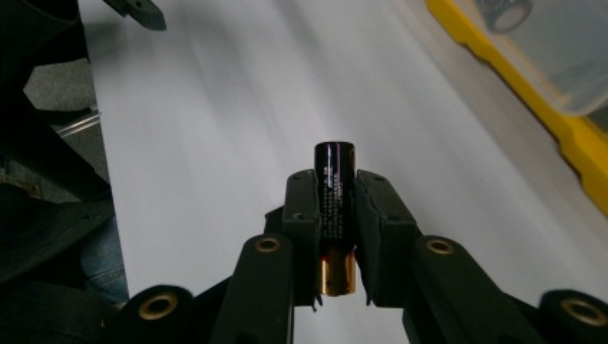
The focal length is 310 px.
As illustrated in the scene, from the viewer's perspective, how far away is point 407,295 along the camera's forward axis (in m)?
0.074

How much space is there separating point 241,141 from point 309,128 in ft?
0.183

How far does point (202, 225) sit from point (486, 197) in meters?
0.198

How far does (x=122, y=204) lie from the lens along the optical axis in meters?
0.246

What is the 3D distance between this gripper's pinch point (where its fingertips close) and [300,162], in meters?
0.126

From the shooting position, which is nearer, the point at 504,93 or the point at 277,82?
the point at 504,93

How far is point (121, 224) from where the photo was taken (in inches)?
9.42

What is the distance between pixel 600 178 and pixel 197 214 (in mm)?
259

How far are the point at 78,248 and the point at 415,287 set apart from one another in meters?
0.361

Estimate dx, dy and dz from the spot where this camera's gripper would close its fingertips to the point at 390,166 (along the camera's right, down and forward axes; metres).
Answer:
(0.054, -0.010, 0.112)

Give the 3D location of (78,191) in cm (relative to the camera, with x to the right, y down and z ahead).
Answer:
(-36.3, 3.1, 49.7)

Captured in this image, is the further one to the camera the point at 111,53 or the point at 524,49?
the point at 111,53

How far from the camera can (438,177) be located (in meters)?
0.216

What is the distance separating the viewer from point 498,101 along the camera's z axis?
0.231 metres

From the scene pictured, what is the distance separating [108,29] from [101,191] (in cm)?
29.7

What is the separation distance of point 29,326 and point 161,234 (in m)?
0.138

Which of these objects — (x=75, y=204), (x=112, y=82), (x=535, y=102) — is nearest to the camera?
(x=535, y=102)

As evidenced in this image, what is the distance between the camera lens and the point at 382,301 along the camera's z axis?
7.6cm

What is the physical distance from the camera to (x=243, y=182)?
0.782ft

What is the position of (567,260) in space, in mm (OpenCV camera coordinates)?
(156, 53, 184)

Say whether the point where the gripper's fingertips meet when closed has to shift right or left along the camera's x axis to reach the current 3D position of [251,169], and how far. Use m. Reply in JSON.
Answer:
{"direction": "left", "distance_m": 0.049}

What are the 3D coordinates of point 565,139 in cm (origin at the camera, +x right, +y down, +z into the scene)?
(16.3, -2.0, 19.3)

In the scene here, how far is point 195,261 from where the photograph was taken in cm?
22.0

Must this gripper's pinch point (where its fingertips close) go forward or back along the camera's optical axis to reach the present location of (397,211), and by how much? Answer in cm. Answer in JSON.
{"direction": "back", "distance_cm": 3.7}

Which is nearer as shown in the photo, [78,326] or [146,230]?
[146,230]

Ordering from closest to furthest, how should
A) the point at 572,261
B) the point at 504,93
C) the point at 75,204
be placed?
the point at 572,261 → the point at 504,93 → the point at 75,204

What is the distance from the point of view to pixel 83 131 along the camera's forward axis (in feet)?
3.559
